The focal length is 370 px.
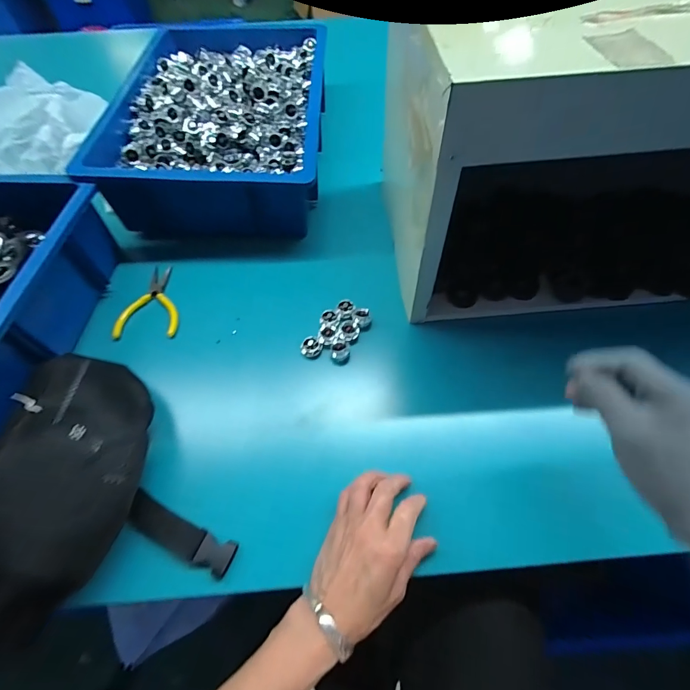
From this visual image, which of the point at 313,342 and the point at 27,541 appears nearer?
the point at 27,541

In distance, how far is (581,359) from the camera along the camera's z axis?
29.9 centimetres

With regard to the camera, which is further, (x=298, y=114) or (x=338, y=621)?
(x=298, y=114)

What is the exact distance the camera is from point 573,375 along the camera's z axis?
0.987 feet

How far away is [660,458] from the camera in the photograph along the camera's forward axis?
0.810 feet

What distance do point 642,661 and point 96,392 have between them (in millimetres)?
1247

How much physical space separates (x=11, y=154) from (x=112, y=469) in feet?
2.12

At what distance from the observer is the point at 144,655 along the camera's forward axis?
25.89 inches

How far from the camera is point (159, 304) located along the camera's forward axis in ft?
1.63

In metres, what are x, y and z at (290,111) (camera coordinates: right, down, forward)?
(-0.083, -0.359, 0.567)

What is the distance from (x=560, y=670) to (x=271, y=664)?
100.3 cm

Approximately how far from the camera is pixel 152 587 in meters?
0.33

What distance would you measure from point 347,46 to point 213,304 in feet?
1.77

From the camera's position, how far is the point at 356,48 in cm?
65.8

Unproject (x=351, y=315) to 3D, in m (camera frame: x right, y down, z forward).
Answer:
(0.009, -0.038, 0.476)

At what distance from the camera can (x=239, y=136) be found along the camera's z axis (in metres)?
0.54

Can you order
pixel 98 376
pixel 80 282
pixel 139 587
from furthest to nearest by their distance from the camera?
pixel 80 282
pixel 98 376
pixel 139 587

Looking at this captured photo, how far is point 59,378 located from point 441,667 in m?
0.48

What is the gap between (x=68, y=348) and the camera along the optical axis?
17.81 inches

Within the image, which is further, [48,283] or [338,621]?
[48,283]

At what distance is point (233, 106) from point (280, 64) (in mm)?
168

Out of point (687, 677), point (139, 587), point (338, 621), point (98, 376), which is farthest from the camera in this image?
point (687, 677)

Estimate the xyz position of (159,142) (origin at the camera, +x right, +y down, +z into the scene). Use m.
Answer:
(-0.274, -0.301, 0.548)
